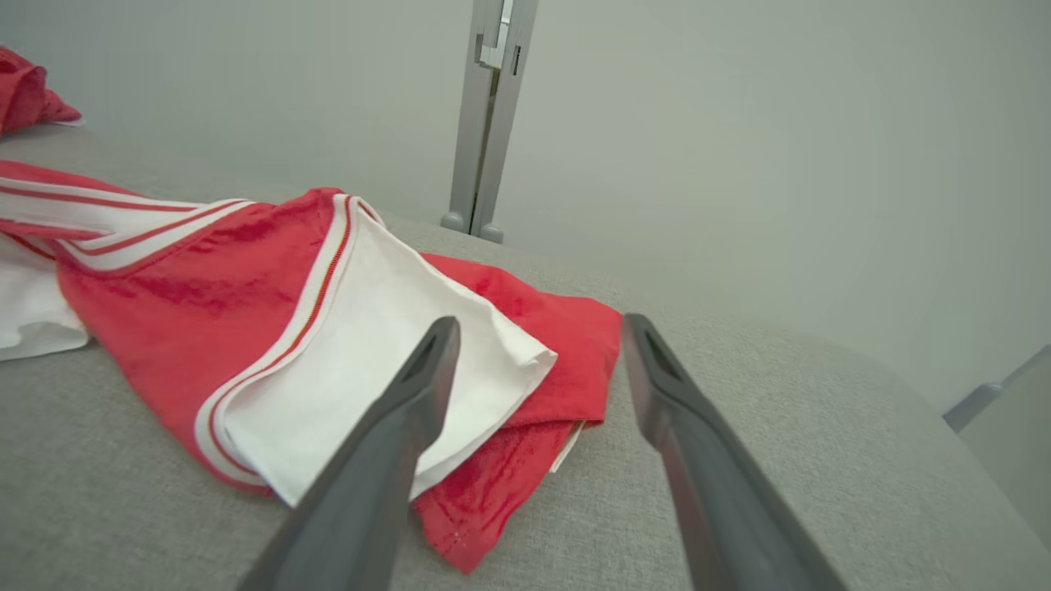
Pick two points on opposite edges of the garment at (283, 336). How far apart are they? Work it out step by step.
Real size ≈ 13.6 cm
Edges: (229, 483), (338, 191)
Apparent size = √((338 - 229)² + (483 - 191)²) = 312 px
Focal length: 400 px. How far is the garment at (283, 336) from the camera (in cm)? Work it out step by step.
Depth = focal length · real size / apparent size = 400 · 13.6 / 312 = 17.4 cm
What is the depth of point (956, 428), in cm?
73.1
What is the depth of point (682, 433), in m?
0.074
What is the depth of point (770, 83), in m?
0.506
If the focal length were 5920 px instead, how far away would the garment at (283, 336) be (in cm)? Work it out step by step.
Depth = focal length · real size / apparent size = 5920 · 13.6 / 312 = 258.1 cm
